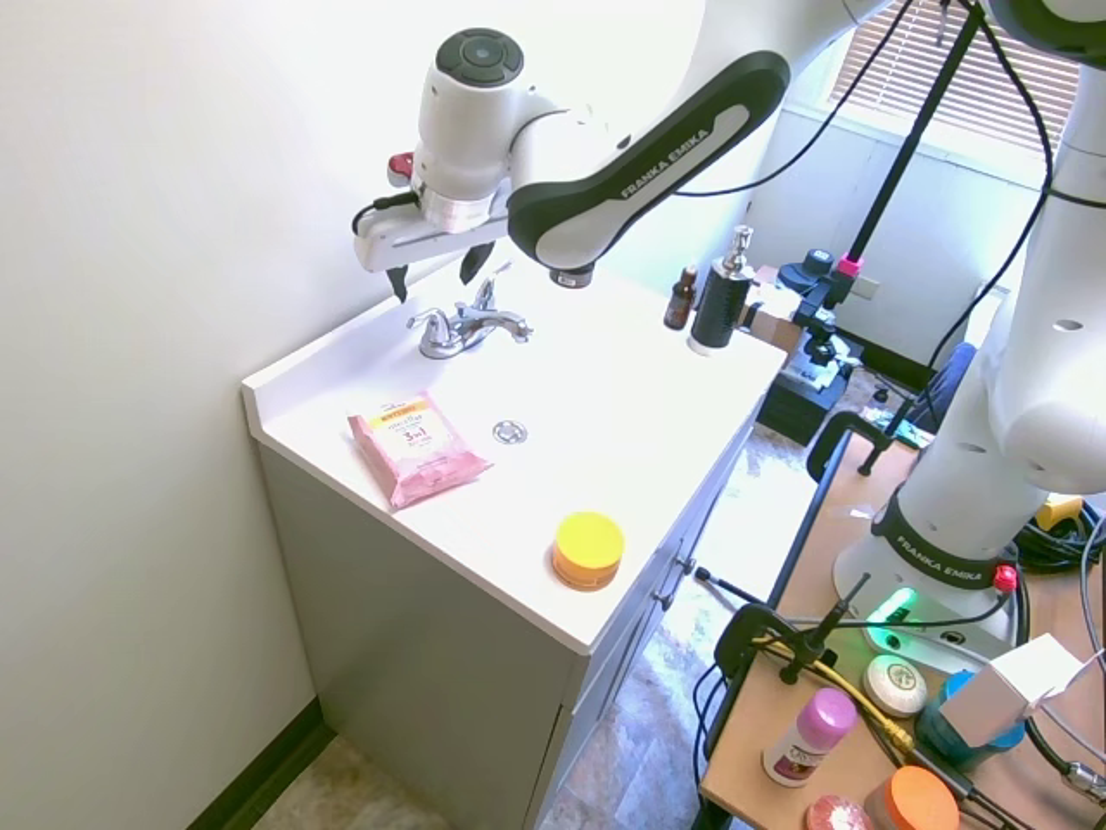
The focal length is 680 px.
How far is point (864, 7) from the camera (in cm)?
47.8
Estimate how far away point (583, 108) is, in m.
0.61
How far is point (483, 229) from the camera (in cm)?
76.0
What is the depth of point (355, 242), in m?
0.72
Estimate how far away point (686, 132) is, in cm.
51.3
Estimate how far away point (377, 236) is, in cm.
68.4
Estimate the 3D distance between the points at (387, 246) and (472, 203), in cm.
10.8
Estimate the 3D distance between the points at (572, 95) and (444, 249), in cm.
23.0
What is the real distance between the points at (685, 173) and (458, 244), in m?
0.30
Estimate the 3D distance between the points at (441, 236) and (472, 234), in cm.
4.0
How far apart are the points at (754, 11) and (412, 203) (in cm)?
35.4
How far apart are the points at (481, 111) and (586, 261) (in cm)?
15.2
